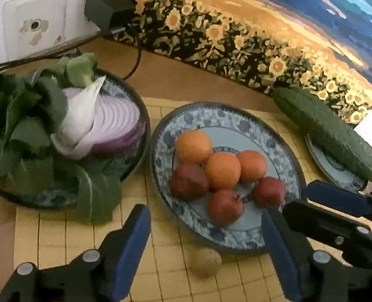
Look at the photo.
From the camera, how far is the spot at [161, 278]?
(A) 6.5 inches (B) 24.3 inches (C) 12.5 inches (D) 47.1 inches
-> A
Find the real distance, not the image one, between the spot at [104, 229] and the plate at [172, 129].
(A) 4.7 inches (B) 6.9 inches
-> A
Would the spot at [35, 258] be farther from the viewpoint than the plate at [172, 129]?
(A) Yes (B) No
-> B
Quick one: depth of the spot at [104, 229]?
(A) 11.1 inches (B) 6.9 inches (C) 2.6 inches (D) 4.2 inches
-> B
Give the depth of the spot at [259, 175] relative to the camera.
(A) 4.5 inches (B) 8.6 inches
-> B
How far is it from the spot at [321, 87] over to the spot at [259, 175]?
(A) 9.2 inches (B) 4.5 inches
-> A
How far does the spot at [310, 56] lie from the point of view of this shot?
(A) 12.0 inches (B) 32.4 inches (C) 19.7 inches
-> A
What's the camera's distance to the spot at [43, 86]?
(A) 5.3 inches (B) 2.7 inches
-> A
